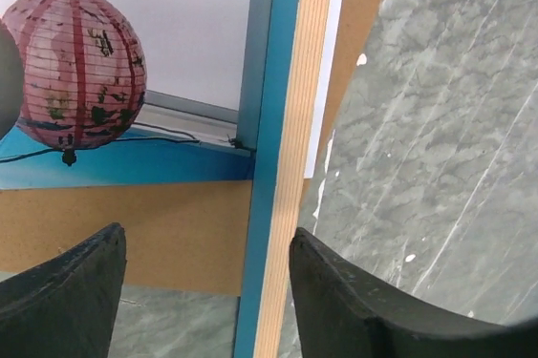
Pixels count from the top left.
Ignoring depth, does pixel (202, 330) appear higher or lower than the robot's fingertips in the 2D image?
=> lower
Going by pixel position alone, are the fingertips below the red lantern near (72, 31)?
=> yes
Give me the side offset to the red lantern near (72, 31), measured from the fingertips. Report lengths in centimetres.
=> 5.1 centimetres left
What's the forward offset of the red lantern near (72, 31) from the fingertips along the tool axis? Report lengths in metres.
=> 0.058 metres
